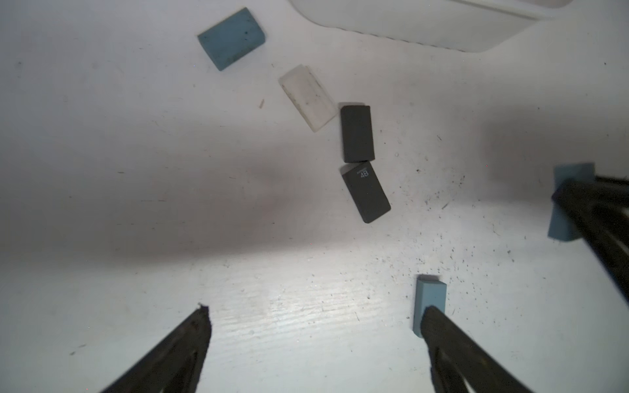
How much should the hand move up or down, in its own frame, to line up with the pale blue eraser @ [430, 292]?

down by 7.2 cm

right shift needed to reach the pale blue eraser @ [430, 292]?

yes

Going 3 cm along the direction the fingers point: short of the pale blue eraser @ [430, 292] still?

yes

